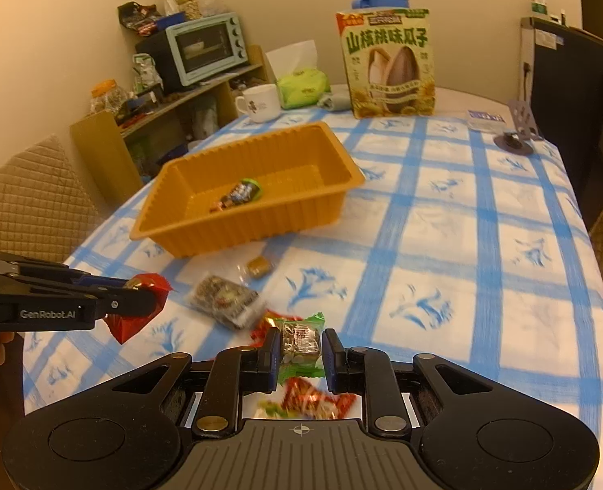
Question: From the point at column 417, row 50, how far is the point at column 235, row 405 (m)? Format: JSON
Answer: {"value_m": 0.667}

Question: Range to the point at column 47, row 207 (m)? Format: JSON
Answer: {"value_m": 0.783}

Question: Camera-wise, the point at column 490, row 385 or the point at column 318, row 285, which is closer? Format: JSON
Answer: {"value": "point at column 490, row 385"}

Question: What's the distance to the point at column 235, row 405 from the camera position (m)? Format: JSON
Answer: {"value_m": 0.061}

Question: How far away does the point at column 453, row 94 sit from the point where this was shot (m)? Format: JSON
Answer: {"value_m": 0.718}

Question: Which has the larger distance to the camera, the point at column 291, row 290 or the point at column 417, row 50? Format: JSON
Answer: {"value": "point at column 417, row 50"}

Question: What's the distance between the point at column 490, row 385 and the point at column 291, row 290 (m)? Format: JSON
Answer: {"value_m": 0.246}

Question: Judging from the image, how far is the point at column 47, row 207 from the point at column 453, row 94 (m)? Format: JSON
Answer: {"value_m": 1.352}

